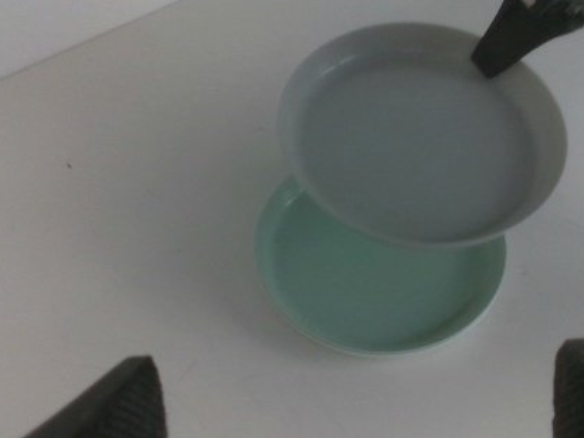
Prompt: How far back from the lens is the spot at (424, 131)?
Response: 0.434 m

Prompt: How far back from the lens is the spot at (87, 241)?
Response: 0.521 m

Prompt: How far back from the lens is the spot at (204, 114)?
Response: 0.614 m

